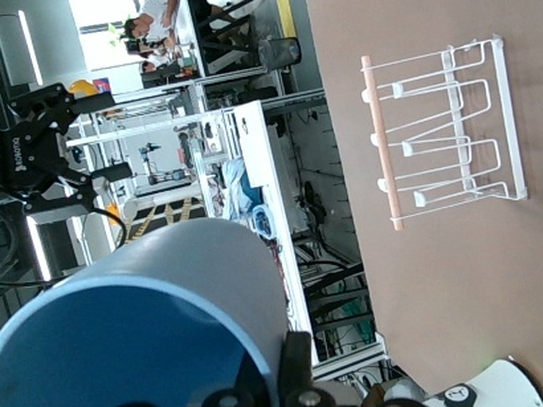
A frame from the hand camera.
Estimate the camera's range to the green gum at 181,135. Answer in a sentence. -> I can't tell, because I don't see any green gum.
How far does the cup at 138,355 lie from the point of view of this shot? Tell me briefly. -> It's 206mm away.
Quick one: the spot at pixel 350,45 nearer the lens than the spot at pixel 391,313? True or false? -> True.
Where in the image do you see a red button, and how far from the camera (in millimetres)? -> There isn't a red button in this view.
